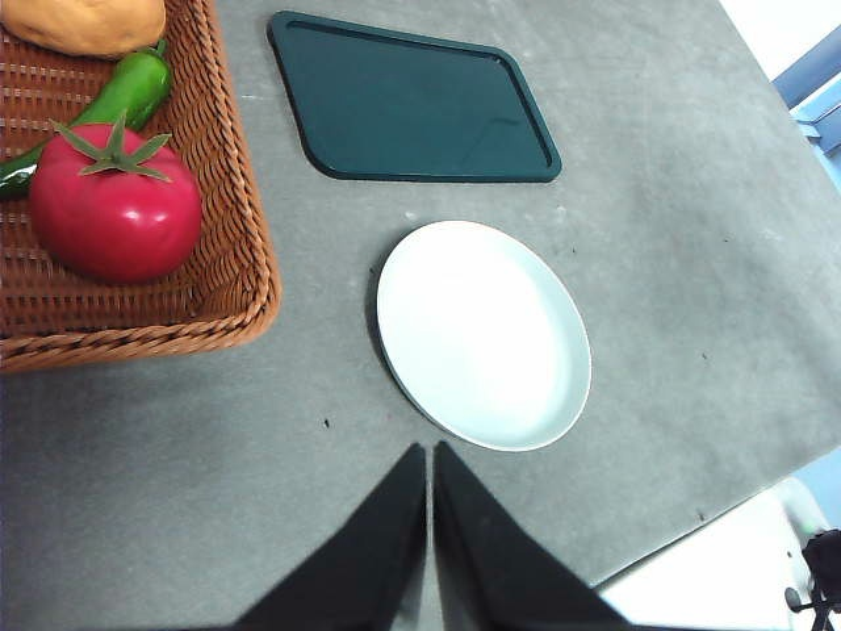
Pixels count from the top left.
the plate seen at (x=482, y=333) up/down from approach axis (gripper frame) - down: 4in
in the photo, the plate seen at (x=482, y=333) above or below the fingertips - above
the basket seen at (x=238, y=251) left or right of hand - left
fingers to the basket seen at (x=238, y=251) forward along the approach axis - 9in
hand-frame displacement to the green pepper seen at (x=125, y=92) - left: 7in, up: 3in, forward: 11in
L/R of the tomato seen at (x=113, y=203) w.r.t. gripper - left
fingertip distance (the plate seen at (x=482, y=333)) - 13in
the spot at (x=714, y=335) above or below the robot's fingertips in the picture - above
